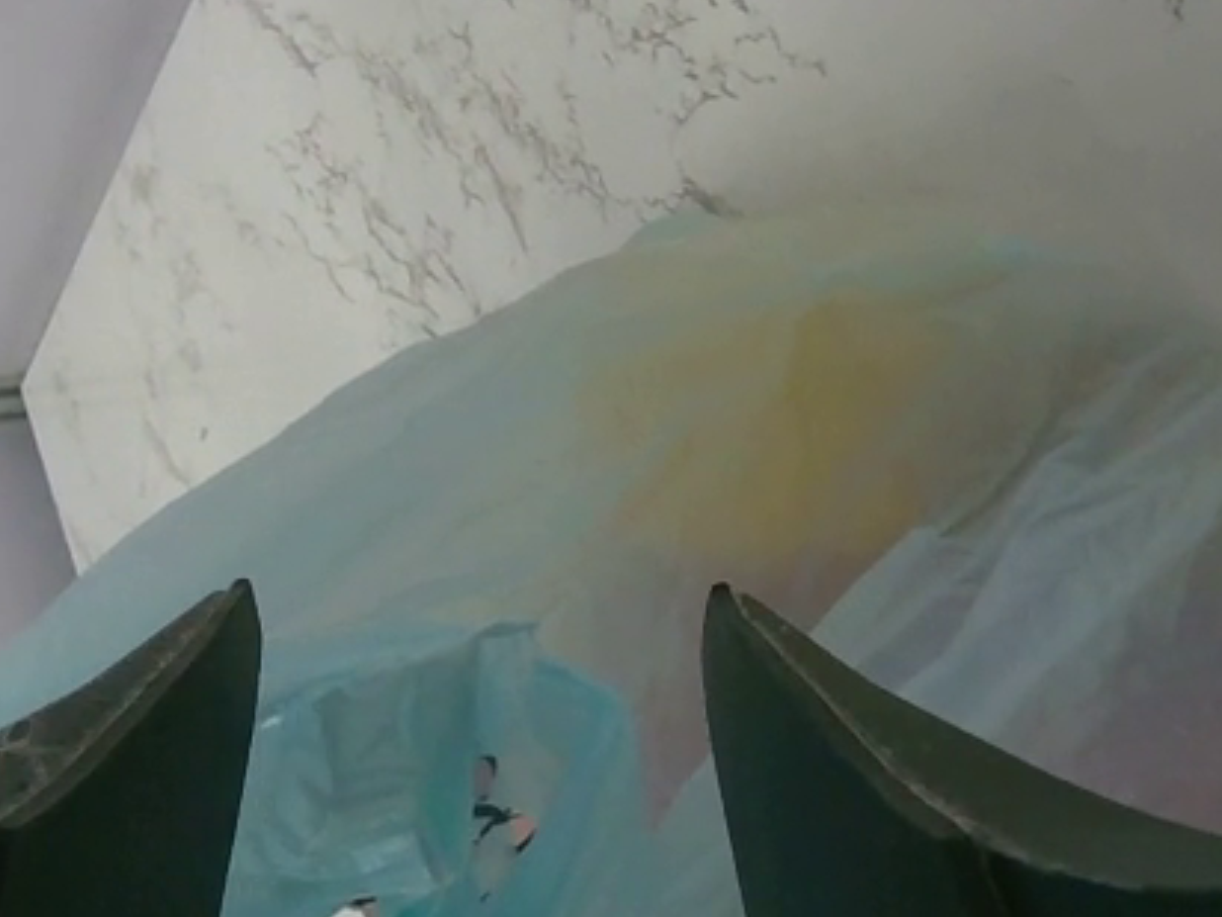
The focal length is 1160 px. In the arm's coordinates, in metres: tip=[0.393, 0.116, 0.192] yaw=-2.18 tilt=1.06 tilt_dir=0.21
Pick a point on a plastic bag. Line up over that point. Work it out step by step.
Plastic bag: pixel (968, 446)
Where the gripper would land: (1061, 448)
Offset right in the image ≈ -0.024 m
Offset up in the image ≈ -0.004 m
Image right, in the arm's axes = (cos(yaw), sin(yaw)) = (cos(-2.18), sin(-2.18)) = (-0.572, -0.820)
Image up, in the arm's axes = (-sin(yaw), cos(yaw)) = (0.820, -0.572)
Move = offset right × image right + offset up × image up = -0.024 × (-0.572, -0.820) + (-0.004) × (0.820, -0.572) = (0.010, 0.022) m
Target = tip + move = (0.393, 0.116) + (0.010, 0.022) = (0.403, 0.138) m
Length of the move = √(0.010² + 0.022²) = 0.024 m
Lined up before the move (within 0.02 m)? 0.024 ≥ 0.02, so no
